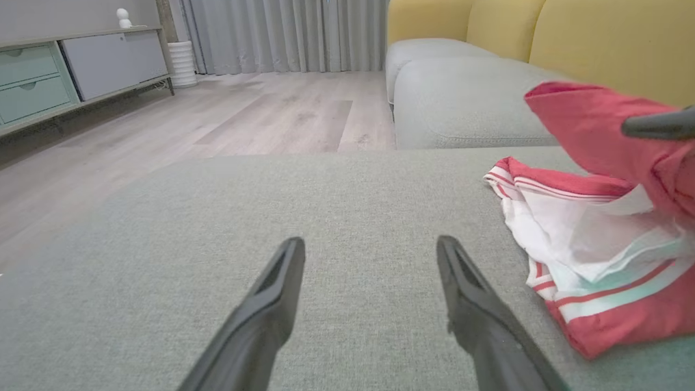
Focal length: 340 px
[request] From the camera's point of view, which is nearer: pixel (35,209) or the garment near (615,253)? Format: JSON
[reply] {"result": "garment near (615,253)"}
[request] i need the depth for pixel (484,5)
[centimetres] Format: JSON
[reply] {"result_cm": 215.3}
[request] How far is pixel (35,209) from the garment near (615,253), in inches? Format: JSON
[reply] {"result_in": 62.4}
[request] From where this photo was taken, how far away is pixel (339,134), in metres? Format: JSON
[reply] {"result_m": 1.725}
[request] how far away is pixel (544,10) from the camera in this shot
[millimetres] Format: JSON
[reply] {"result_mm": 1373}
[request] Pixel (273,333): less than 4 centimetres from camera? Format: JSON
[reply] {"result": false}
